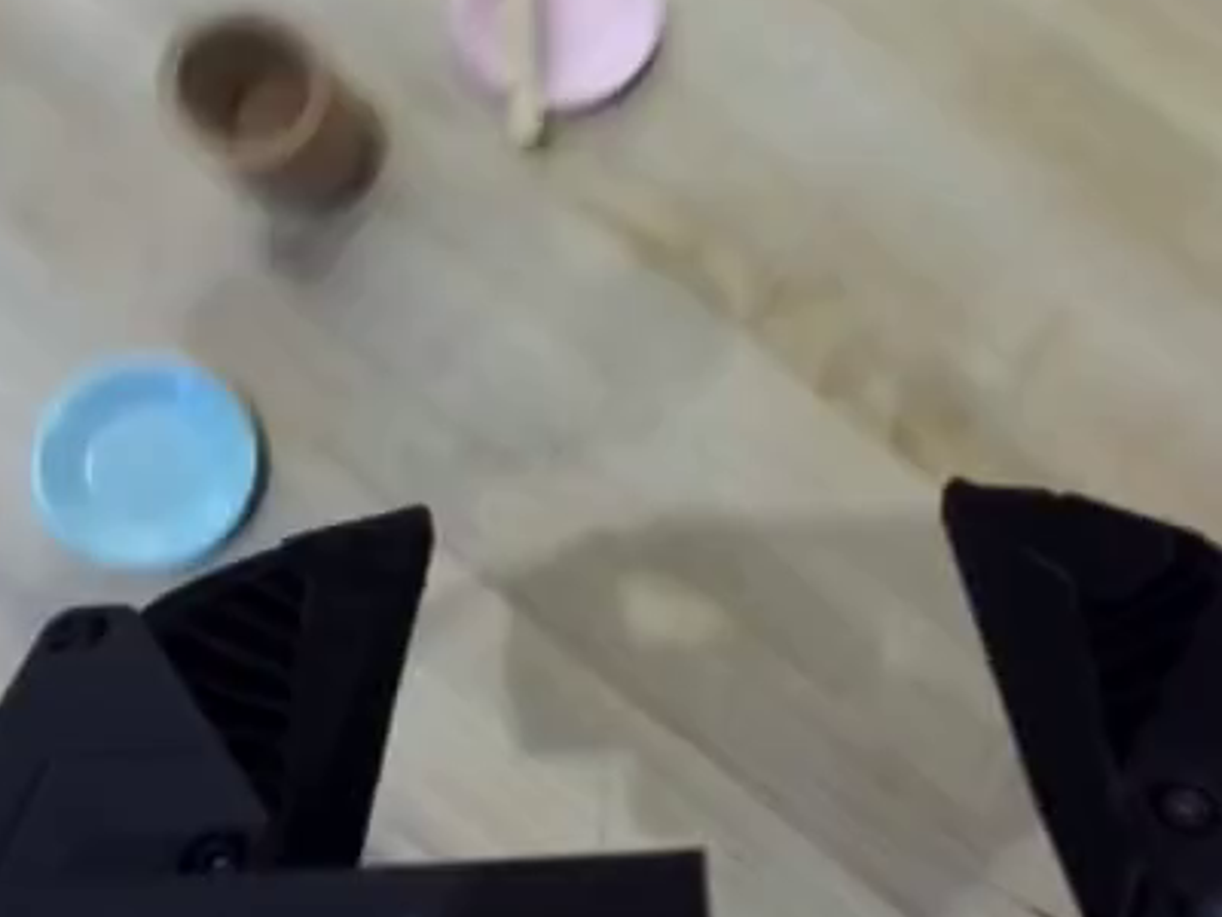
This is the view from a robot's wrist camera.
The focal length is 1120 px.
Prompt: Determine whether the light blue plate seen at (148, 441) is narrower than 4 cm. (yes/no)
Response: no

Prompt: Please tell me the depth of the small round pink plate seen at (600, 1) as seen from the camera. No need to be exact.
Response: Looks like 44 cm.

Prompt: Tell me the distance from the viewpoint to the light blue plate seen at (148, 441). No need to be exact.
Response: 41 cm, roughly.

